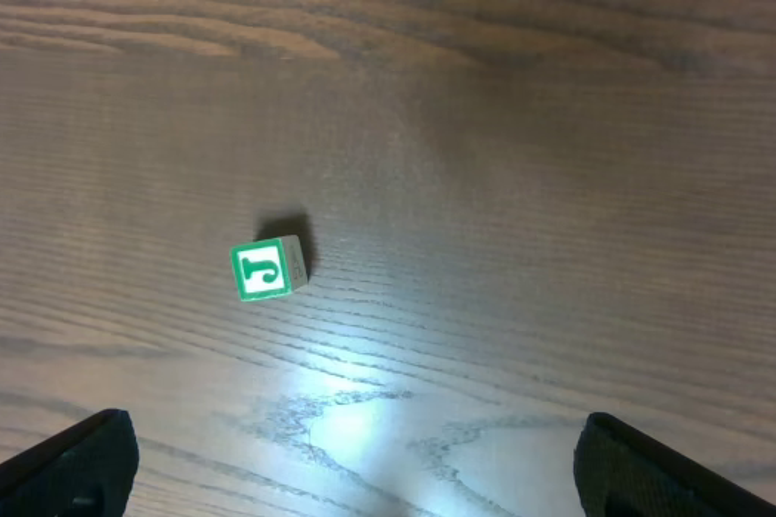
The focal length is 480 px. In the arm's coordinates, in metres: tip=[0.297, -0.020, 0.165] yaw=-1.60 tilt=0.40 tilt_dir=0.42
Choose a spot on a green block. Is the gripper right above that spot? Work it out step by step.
Green block: pixel (266, 259)
Going straight down, the gripper lands at: (406, 299)
Offset right in the image ~ -0.069 m
Offset up in the image ~ 0.023 m
Image right, in the arm's axes = (cos(yaw), sin(yaw)) = (cos(-1.60), sin(-1.60)) = (-0.029, -1.000)
Image up, in the arm's axes = (-sin(yaw), cos(yaw)) = (1.000, -0.029)
Move = offset right * image right + offset up * image up = -0.069 * (-0.029, -1.000) + 0.023 * (1.000, -0.029) = (0.025, 0.068) m
Goal = tip + move = (0.297, -0.020) + (0.025, 0.068) = (0.322, 0.048) m
Distance to move = sqrt(0.025**2 + 0.068**2) = 0.072 m
Lined up (within 0.02 m)? 0.072 >= 0.02, so no
